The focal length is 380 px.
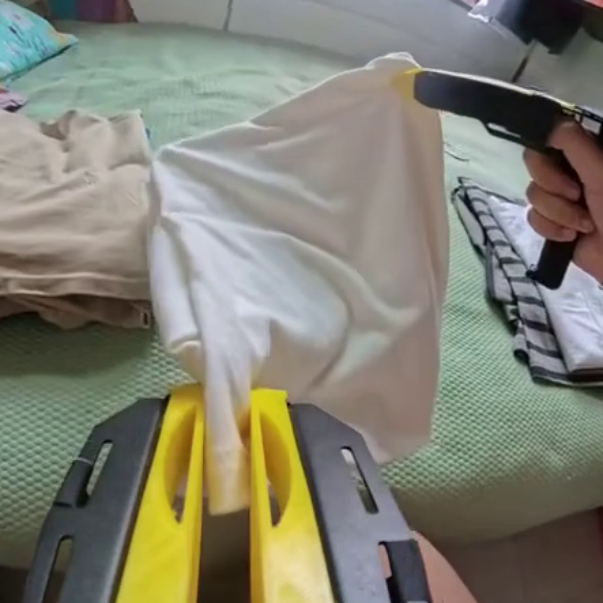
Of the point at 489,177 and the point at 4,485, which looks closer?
the point at 4,485

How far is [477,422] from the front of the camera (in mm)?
433

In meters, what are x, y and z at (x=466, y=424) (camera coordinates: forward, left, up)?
(0.427, -0.202, -0.134)

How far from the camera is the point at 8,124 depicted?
0.439 meters

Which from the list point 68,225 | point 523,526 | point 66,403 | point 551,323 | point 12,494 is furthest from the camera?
point 551,323

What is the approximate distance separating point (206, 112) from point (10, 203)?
51.7 cm

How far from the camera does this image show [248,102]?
2.798 ft

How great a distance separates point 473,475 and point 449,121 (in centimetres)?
133.7

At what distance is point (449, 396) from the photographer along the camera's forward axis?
44.5 cm

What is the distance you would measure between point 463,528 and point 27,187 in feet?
2.229

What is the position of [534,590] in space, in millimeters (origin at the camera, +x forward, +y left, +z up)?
(876, -803, -827)

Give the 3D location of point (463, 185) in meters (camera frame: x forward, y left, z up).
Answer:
(0.798, -0.346, 0.258)

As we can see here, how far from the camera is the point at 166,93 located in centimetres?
81.4

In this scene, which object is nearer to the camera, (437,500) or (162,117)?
(437,500)

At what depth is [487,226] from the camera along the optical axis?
2.272 ft

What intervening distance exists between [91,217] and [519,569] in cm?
138.5

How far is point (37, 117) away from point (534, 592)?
1.819 m

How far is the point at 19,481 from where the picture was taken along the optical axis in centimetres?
24.2

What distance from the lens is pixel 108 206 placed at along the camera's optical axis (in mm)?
381

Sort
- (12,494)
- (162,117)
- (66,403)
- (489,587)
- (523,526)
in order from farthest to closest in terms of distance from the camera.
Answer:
(489,587) > (162,117) > (523,526) > (66,403) > (12,494)

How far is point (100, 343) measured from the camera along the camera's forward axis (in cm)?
35.1

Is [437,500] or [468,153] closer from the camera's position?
[437,500]

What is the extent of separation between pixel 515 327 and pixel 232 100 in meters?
0.740
